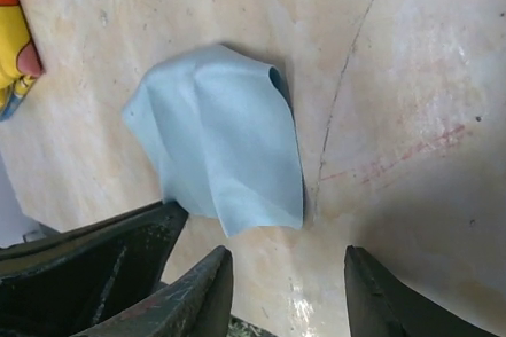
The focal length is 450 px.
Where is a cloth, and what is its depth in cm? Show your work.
Location: (209, 117)
Opposite edges: (197, 50), (226, 234)
Span in the image = sqrt((226 - 197)**2 + (234 - 50)**2) = 186 px
Real span ~ 7.3 cm
Depth = focal length * real span / span in the image = 450 * 7.3 / 186 = 17.7 cm
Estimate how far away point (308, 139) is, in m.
0.151
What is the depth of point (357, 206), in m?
0.144
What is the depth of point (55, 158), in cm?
41.3
